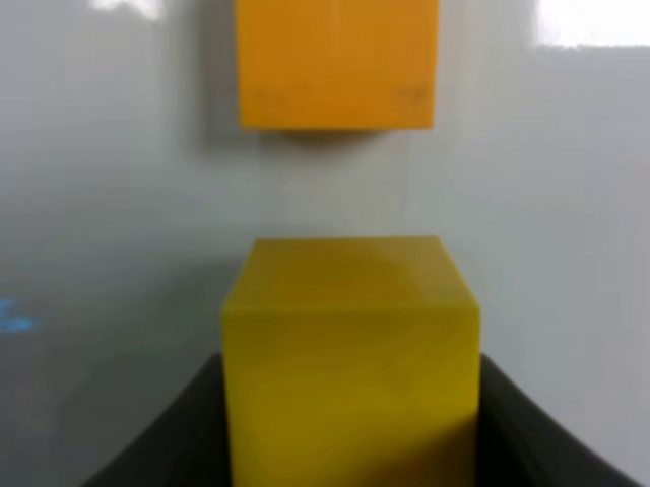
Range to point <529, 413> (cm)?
12 centimeters
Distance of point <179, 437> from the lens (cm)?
11 centimeters
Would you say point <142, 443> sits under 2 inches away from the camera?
no
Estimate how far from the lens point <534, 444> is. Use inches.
4 inches
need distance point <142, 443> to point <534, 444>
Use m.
0.07 meters
